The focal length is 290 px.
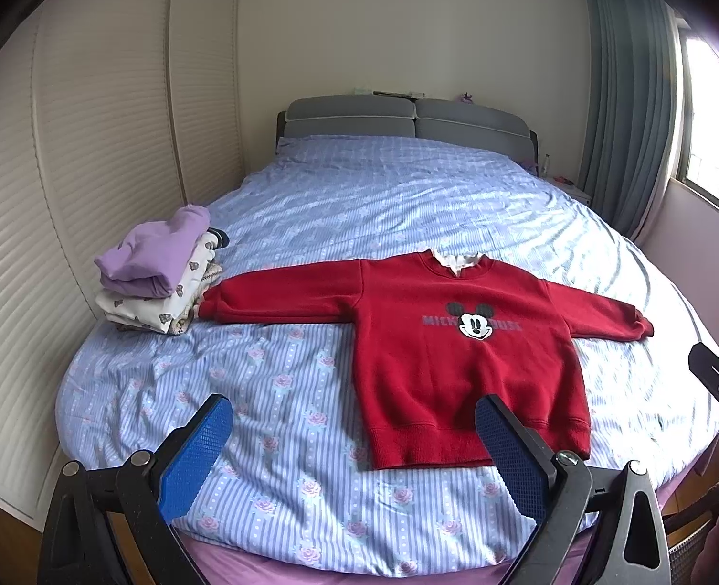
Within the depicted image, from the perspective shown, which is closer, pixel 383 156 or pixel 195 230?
pixel 195 230

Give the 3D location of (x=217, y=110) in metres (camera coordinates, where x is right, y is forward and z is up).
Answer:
(-1.014, 1.662, 1.350)

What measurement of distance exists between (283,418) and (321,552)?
0.555 feet

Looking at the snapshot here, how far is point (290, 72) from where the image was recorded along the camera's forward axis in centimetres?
179.2

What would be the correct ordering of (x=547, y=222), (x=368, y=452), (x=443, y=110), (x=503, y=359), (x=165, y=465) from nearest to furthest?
(x=165, y=465) < (x=368, y=452) < (x=503, y=359) < (x=547, y=222) < (x=443, y=110)

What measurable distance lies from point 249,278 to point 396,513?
1.471ft

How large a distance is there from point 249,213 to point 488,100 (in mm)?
2127

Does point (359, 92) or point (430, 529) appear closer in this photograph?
point (430, 529)

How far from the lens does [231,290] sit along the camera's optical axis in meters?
0.48

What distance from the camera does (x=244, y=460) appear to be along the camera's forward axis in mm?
286

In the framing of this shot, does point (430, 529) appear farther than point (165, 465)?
Yes

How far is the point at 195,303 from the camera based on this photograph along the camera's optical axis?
491mm

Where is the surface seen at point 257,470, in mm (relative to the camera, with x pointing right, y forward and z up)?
(-118, 278, -203)

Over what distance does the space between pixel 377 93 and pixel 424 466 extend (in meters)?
2.27

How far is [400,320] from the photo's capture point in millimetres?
446

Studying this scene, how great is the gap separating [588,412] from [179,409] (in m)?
0.58

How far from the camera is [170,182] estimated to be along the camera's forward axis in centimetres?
134.2

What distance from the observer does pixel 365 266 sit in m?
0.54

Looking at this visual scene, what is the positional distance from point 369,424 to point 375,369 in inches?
3.12

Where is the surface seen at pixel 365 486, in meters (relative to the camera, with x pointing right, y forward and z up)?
(0.008, 0.271, -0.211)

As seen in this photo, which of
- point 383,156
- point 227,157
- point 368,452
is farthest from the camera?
point 227,157

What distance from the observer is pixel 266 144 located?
7.048 feet

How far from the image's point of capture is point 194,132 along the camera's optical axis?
4.760ft
